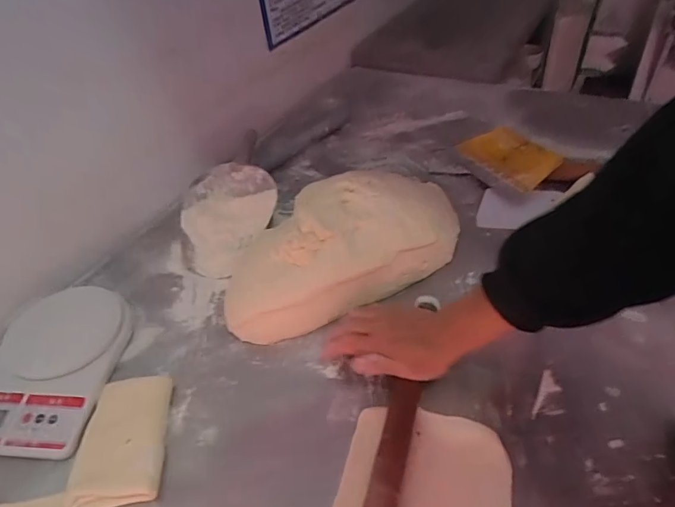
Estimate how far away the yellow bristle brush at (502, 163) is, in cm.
79.4
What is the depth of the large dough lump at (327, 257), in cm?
63.1
